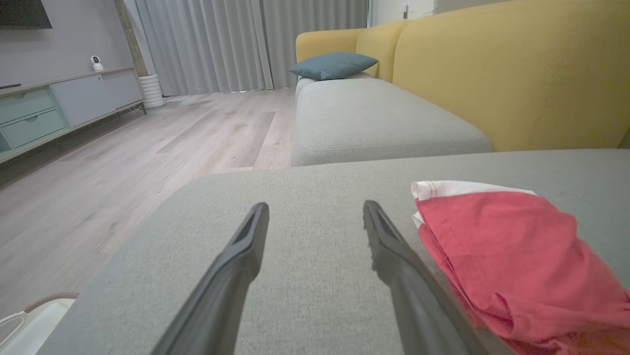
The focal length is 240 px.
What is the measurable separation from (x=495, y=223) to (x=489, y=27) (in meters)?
0.805

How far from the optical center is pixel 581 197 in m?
0.311

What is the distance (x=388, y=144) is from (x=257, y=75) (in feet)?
11.086

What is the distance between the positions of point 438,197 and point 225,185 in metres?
0.355

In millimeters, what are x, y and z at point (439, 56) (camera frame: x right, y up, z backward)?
(509, 539, -968)

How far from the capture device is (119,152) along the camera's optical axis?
1.664 metres

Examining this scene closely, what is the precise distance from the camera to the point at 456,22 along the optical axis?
87.6 centimetres

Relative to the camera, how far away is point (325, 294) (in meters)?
0.229

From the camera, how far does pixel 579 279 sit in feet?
0.542

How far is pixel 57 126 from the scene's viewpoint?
1640 millimetres

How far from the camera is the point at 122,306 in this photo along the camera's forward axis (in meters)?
0.241

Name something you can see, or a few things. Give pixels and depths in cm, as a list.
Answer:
- blue cushion (335, 63): 160.5 cm
- yellow backrest (491, 73): 68.7 cm

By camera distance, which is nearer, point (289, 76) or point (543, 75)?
point (543, 75)

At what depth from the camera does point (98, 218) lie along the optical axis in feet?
3.292

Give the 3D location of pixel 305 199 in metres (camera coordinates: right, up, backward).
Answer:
(-0.015, -0.018, -0.363)

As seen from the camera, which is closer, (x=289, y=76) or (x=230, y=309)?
(x=230, y=309)

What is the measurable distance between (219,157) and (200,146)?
0.299 meters

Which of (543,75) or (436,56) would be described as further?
(436,56)
